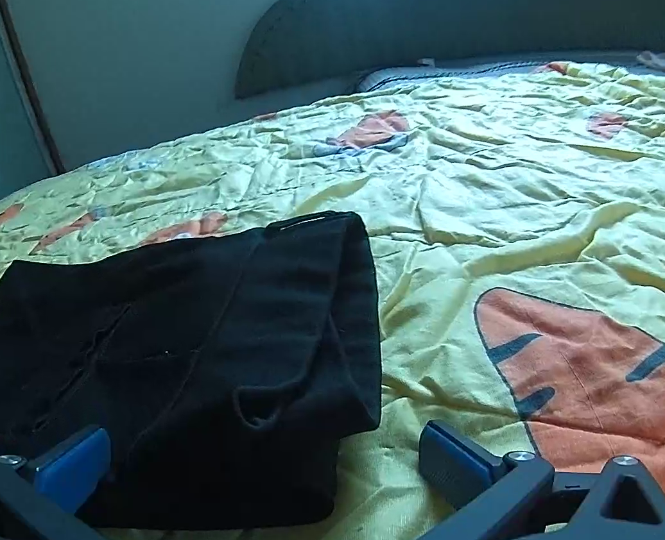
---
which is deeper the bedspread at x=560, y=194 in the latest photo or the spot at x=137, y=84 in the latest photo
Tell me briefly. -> The spot at x=137, y=84 in the latest photo is further.
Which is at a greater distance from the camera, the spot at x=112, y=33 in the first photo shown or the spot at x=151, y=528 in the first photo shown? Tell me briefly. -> The spot at x=112, y=33 in the first photo shown is farther.
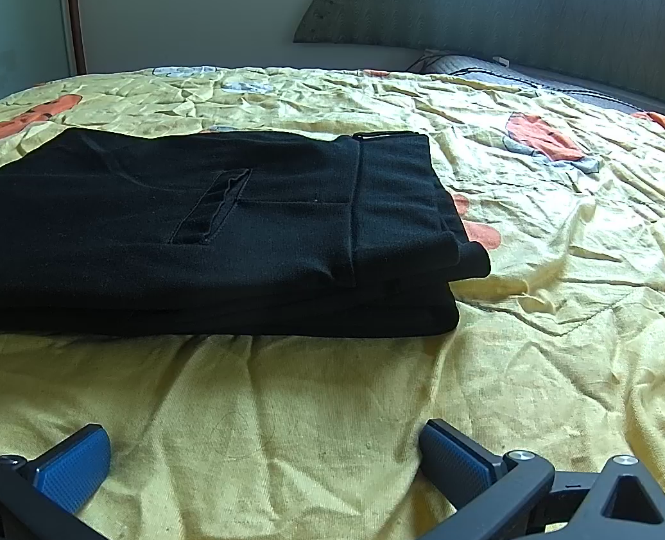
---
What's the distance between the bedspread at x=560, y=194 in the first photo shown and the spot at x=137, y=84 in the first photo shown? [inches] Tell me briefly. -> Best guess: 56.7 inches.
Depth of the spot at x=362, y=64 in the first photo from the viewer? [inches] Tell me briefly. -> Maybe 50.3 inches.
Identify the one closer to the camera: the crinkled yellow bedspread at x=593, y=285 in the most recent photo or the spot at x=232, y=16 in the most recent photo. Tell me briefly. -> I'd say the crinkled yellow bedspread at x=593, y=285 in the most recent photo.
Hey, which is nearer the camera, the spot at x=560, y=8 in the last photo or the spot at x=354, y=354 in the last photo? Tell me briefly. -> The spot at x=354, y=354 in the last photo, it seems.
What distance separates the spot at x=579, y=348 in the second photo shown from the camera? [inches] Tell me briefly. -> Depth: 8.0 inches.
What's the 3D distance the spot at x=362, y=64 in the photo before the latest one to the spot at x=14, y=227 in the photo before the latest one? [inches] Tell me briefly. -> Somewhere around 40.5 inches.
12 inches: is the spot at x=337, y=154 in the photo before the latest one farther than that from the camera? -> Yes
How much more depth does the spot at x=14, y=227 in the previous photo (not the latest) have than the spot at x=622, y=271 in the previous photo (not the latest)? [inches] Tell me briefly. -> It's 15.2 inches farther away.
